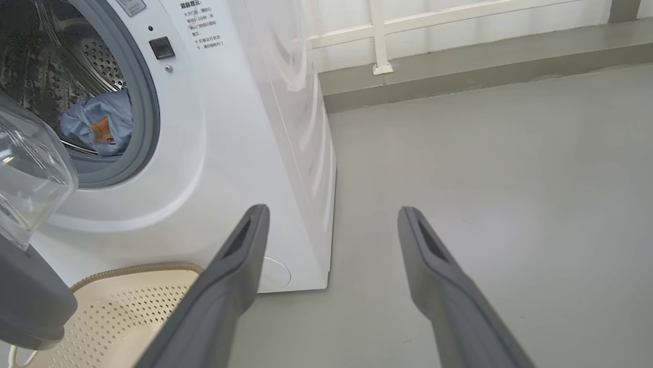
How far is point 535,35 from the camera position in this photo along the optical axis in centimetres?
109.0

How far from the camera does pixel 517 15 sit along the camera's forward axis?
3.505 ft

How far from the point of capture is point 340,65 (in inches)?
44.87

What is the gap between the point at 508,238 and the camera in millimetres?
566

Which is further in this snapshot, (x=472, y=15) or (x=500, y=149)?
(x=472, y=15)

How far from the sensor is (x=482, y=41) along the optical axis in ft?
3.70

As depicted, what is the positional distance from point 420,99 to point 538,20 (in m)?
0.52

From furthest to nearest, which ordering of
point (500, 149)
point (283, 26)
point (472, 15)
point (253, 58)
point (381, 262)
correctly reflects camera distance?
1. point (472, 15)
2. point (500, 149)
3. point (381, 262)
4. point (283, 26)
5. point (253, 58)

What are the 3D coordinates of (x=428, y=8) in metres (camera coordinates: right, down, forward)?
(0.335, -0.574, 1.024)

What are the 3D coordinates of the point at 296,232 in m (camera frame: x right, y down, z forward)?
(-0.043, 0.069, 0.466)

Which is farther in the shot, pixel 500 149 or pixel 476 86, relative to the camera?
pixel 476 86

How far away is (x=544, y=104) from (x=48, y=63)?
3.849 feet

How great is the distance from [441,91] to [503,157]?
1.212 feet

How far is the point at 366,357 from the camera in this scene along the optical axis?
0.47 metres

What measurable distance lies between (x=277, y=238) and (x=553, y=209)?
50.0cm

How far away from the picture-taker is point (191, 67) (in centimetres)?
33.2

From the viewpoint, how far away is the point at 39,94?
556 mm

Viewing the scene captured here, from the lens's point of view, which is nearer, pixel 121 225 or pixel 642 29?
pixel 121 225

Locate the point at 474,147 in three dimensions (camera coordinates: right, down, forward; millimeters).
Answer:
(363, -88, 790)

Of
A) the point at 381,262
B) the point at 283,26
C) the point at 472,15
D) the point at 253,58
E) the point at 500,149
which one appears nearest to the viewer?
the point at 253,58

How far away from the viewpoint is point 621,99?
0.82 meters

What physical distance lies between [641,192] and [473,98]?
506 millimetres

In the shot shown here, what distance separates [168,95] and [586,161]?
0.79 m
